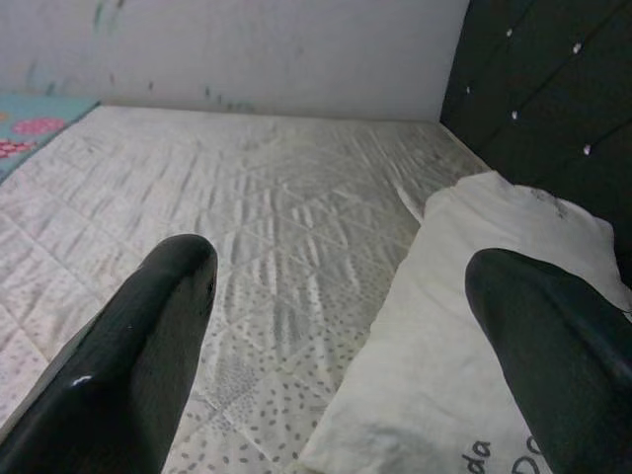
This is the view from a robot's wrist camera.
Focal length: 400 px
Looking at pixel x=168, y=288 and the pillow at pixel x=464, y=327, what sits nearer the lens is pixel x=168, y=288.
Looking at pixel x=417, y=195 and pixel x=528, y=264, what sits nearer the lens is pixel x=528, y=264.
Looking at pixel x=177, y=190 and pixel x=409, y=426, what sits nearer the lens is pixel x=409, y=426.
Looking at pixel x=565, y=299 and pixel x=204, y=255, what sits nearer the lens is pixel x=565, y=299.
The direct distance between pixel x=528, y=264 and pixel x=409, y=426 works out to 34 cm.
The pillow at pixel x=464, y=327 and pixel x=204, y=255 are 38 cm apart.
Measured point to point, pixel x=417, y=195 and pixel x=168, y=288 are 93 cm apart.
